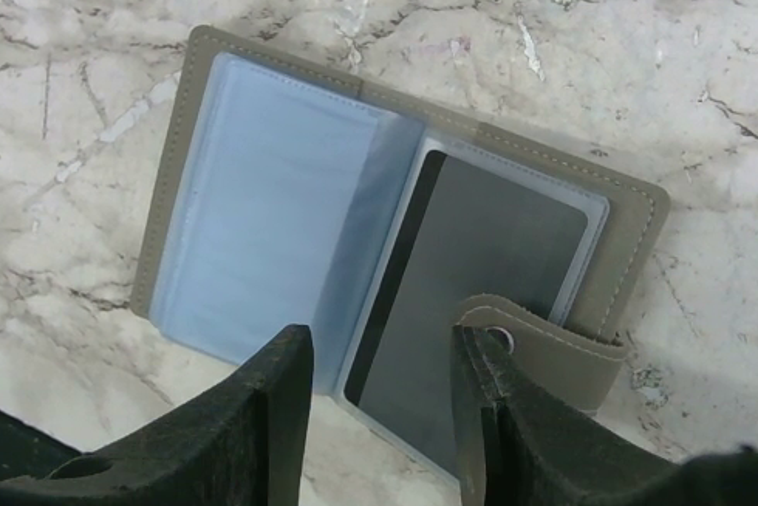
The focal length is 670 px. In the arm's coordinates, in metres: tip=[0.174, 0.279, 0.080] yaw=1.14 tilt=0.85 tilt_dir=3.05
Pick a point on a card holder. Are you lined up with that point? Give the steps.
Card holder: pixel (296, 283)
Where the gripper would land if lowered straight down: (448, 306)
Offset right in the image ≈ -0.050 m
Offset up in the image ≈ 0.006 m
Image right, in the arm's axes = (cos(yaw), sin(yaw)) = (cos(1.14), sin(1.14)) = (0.418, 0.909)
Image up, in the arm's axes = (-sin(yaw), cos(yaw)) = (-0.909, 0.418)
Move = offset right × image right + offset up × image up = -0.050 × (0.418, 0.909) + 0.006 × (-0.909, 0.418) = (-0.026, -0.043) m
Target = tip + move = (0.174, 0.279) + (-0.026, -0.043) = (0.148, 0.236) m
Distance to move = √((-0.026)² + (-0.043)²) = 0.050 m
Lined up (within 0.02 m)? 0.050 ≥ 0.02, so no
